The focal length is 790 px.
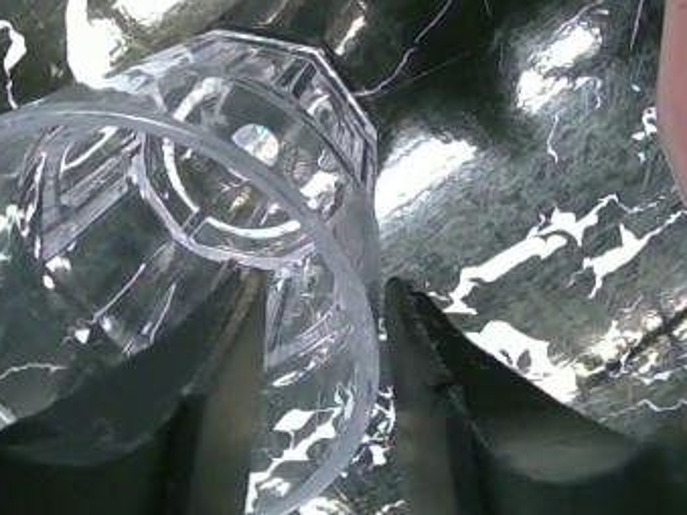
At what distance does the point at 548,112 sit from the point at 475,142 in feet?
0.063

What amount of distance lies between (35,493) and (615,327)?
19.8cm

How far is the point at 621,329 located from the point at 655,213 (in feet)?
0.116

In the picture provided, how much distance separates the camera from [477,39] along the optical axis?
7.31 inches

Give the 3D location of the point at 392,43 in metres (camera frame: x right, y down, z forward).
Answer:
(0.012, -0.052, 0.189)

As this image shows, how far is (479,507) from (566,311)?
165 mm

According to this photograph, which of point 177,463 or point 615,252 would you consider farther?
point 615,252

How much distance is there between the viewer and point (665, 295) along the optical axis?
0.692 feet

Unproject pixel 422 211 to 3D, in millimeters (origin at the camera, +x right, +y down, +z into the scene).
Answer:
(21, -12, 209)

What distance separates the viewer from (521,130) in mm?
195

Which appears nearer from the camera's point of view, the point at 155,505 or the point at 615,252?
the point at 155,505

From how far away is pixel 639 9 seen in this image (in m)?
0.177

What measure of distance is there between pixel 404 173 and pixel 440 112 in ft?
0.062

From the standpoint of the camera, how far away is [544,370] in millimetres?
227

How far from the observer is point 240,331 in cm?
11.4

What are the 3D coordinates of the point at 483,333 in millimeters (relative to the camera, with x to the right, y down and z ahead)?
(39, 21, 224)

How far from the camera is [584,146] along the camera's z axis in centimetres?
19.5

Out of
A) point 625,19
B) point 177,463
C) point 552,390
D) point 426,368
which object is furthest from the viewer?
point 552,390

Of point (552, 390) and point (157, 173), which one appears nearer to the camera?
point (157, 173)

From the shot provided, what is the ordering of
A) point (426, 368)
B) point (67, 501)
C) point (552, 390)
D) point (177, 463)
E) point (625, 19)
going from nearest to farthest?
point (67, 501) < point (177, 463) < point (426, 368) < point (625, 19) < point (552, 390)

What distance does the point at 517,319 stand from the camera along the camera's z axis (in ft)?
0.723

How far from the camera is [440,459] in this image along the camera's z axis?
0.080 meters

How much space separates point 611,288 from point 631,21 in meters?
0.071
